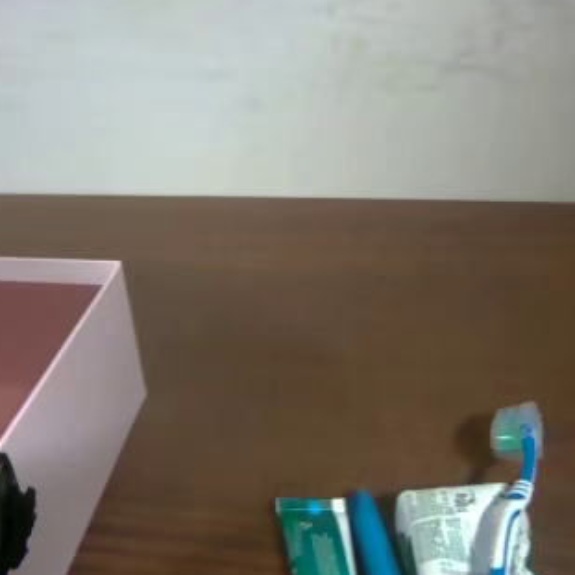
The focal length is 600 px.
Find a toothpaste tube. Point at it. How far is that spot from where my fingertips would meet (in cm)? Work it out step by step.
Where the fingertips would meet: at (306, 486), depth ≈ 9.5 cm
Toothpaste tube: at (315, 518), depth ≈ 27.6 cm
Ahead = object depth - fingertip depth = 27.6 - 9.5 = 18.1 cm
Right of the fingertips ≈ 0.4 cm
Down from the fingertips ≈ 8.1 cm
Straight-line distance = √(ahead² + right² + down²) = √(18.1² + 0.4² + 8.1²) = 19.8 cm
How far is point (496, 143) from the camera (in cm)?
59.4
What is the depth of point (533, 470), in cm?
26.9
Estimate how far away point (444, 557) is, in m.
0.235
